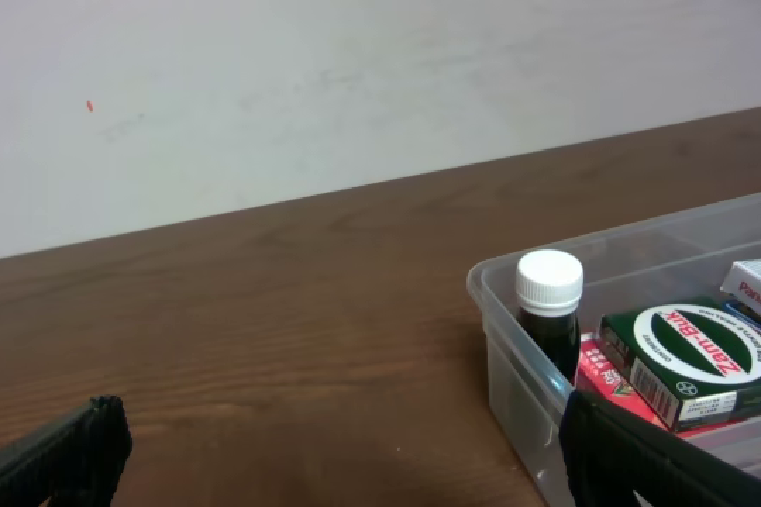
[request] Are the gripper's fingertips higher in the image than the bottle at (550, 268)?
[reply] no
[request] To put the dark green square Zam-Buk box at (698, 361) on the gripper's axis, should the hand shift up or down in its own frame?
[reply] down
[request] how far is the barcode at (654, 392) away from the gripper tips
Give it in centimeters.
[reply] 20.6 cm
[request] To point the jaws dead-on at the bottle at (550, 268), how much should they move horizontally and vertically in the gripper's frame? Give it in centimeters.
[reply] right by 10.3 cm / down by 2.9 cm
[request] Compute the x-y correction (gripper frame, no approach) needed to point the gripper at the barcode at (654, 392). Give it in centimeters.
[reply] right by 15.8 cm / down by 8.6 cm
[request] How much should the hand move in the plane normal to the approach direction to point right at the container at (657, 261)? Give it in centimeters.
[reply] right by 19.7 cm / down by 5.2 cm
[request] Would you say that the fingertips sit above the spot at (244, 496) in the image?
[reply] yes
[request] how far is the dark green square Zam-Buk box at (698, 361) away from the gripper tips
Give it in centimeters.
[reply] 21.6 cm
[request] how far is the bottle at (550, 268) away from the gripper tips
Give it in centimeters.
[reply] 16.1 cm
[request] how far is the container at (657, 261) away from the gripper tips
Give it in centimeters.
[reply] 26.8 cm
